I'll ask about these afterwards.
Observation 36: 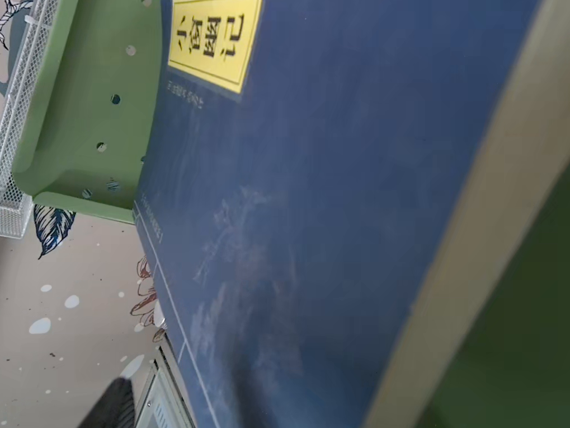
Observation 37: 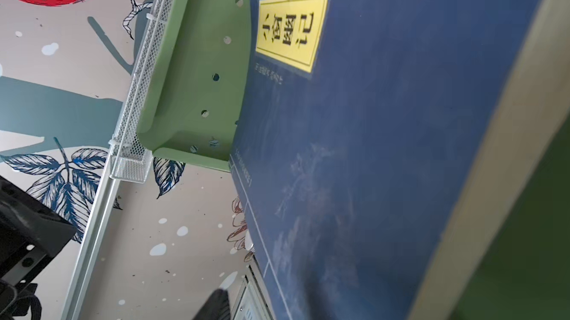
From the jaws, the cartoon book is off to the right as seen in the photo.
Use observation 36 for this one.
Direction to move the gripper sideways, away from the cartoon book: left.
